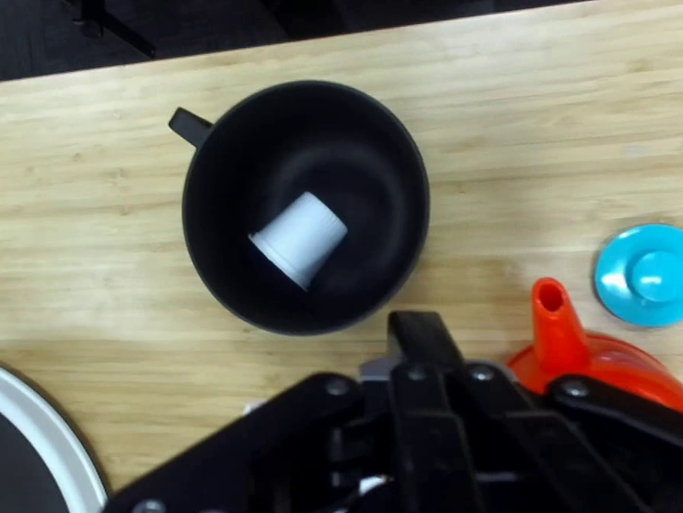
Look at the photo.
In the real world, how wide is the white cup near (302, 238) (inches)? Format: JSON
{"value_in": 1.8}
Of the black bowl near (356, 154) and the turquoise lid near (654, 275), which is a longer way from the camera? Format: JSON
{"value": "black bowl"}
